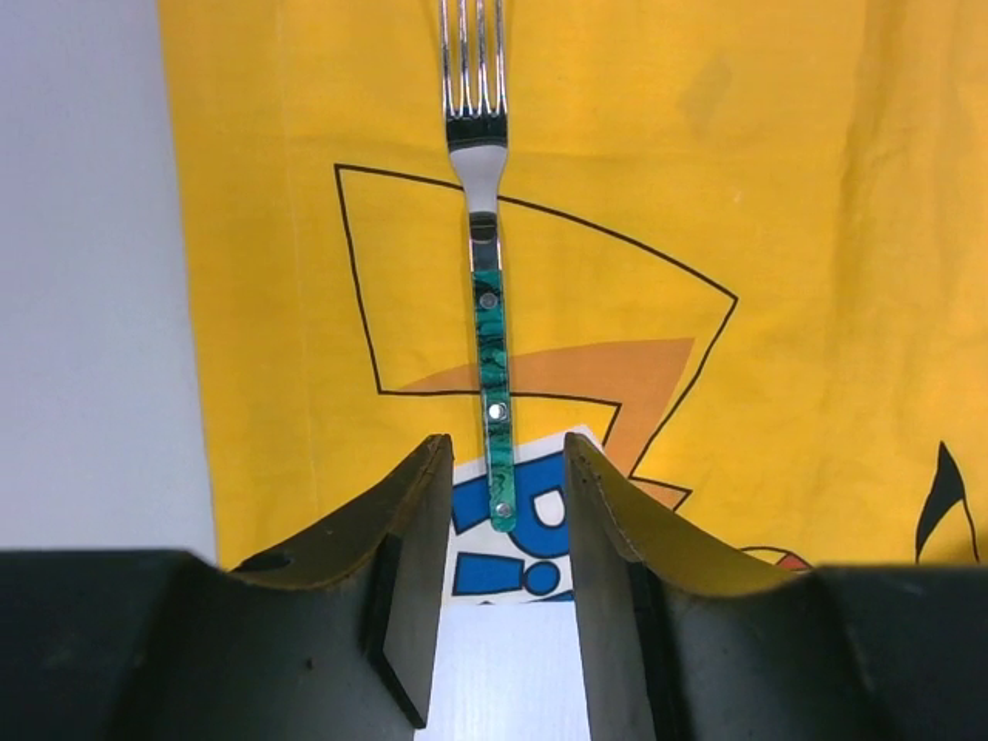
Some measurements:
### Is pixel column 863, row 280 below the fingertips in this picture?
No.

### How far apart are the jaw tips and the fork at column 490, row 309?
Distance is 101 mm.

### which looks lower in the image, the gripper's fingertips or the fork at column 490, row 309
In the image, the gripper's fingertips appear lower than the fork at column 490, row 309.

